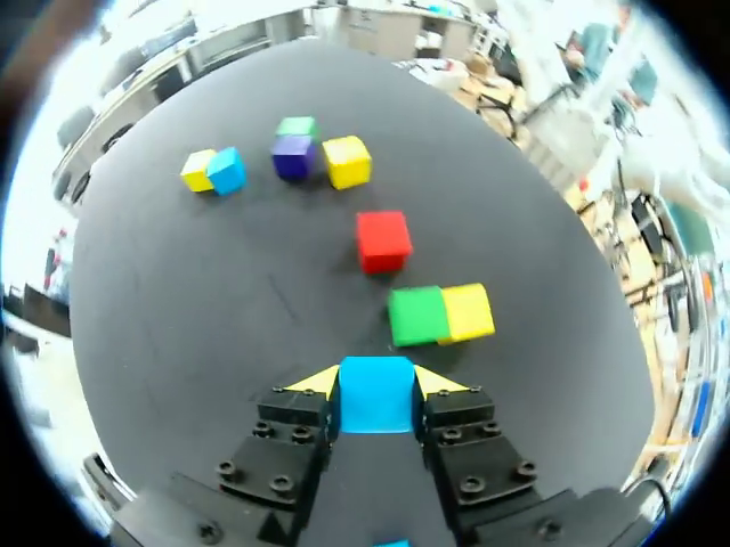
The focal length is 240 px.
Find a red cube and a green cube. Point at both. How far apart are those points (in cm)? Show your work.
Red cube: pixel (383, 239), depth: about 15.2 cm
Green cube: pixel (416, 310), depth: about 14.0 cm
Difference across the image: about 4.8 cm
Depth difference = 15.2 - 14.0 = 1.2 cm
Total distance = sqrt(difference across the image^2 + depth difference^2) = sqrt(4.8^2 + 1.2^2) = 4.9 cm
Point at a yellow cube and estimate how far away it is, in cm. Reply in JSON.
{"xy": [348, 156], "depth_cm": 17.3}
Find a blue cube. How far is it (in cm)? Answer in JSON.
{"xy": [226, 171], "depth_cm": 16.9}
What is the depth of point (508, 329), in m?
0.170
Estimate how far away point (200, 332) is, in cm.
14.8
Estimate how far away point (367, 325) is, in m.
0.163
